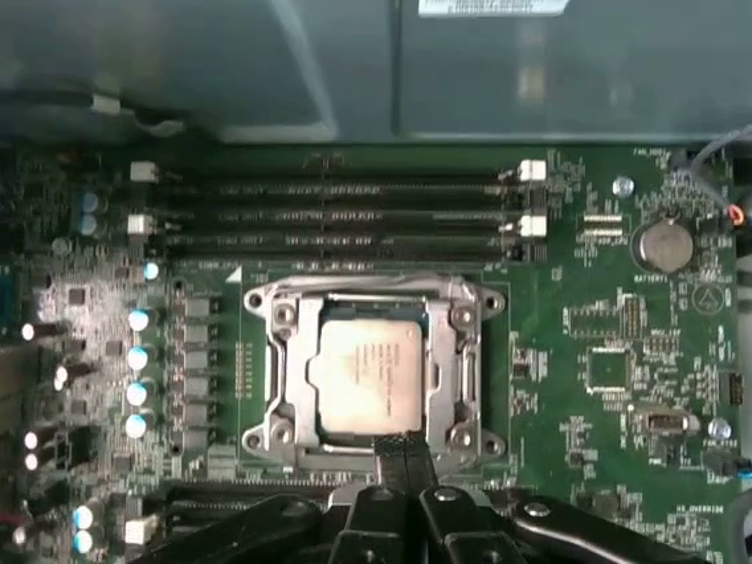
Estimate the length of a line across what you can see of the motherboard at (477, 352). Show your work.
Physical size: about 28.1 cm
Endpoints: (33, 352), (735, 352)
Size in the image = 735 - 33 = 702 px
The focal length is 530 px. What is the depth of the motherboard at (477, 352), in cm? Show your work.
Depth = focal length * physical size / size in the image = 530 * 28.1 / 702 = 21.2 cm
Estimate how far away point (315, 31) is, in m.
0.121
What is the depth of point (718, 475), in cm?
20.1
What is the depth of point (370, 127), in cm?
19.3
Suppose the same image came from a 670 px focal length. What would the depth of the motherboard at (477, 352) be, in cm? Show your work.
Depth = focal length * physical size / size in the image = 670 * 28.1 / 702 = 26.8 cm
